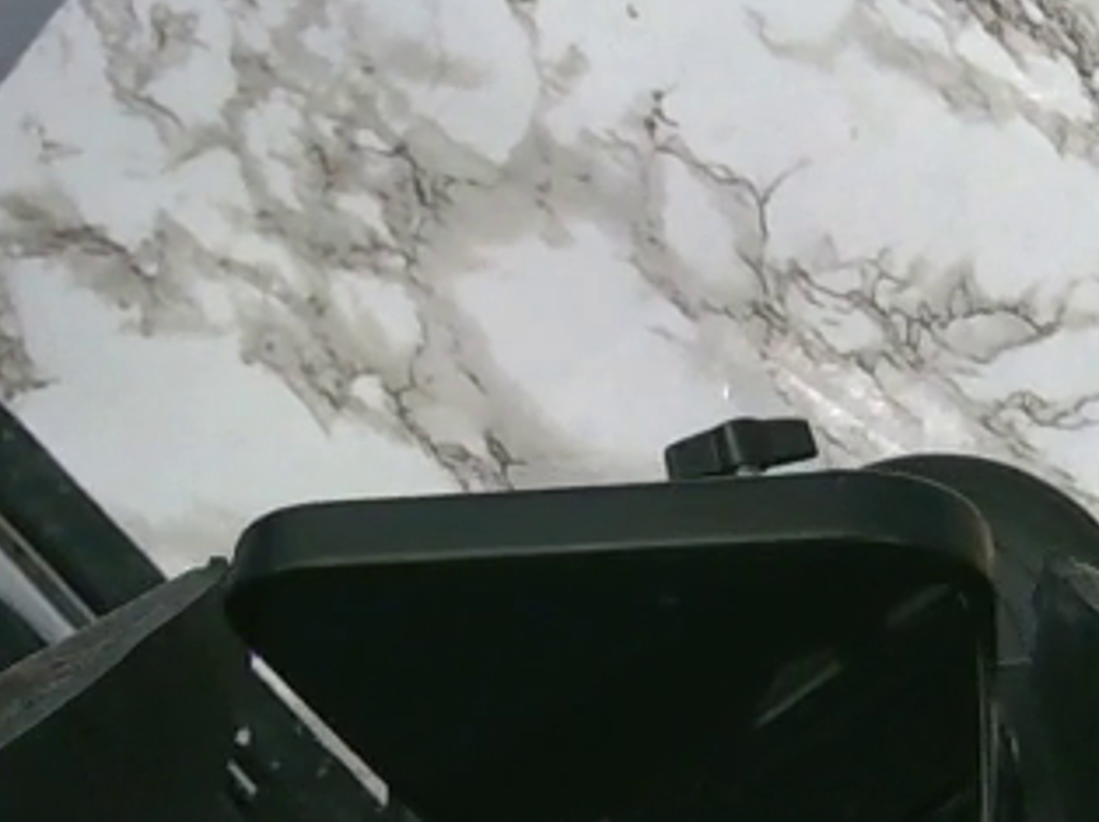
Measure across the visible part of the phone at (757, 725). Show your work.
Real size ≈ 7.7 cm
Edge pixels: (330, 725), (995, 725)
Size in the image = 995 - 330 = 665 px
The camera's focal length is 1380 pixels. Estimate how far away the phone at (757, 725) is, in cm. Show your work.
Depth = focal length · real size / size in the image = 1380 · 7.7 / 665 = 16.0 cm
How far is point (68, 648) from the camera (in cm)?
12.1
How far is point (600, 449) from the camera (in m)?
0.409
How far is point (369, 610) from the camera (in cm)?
14.5
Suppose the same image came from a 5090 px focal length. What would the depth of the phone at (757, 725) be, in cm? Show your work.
Depth = focal length · real size / size in the image = 5090 · 7.7 / 665 = 58.9 cm
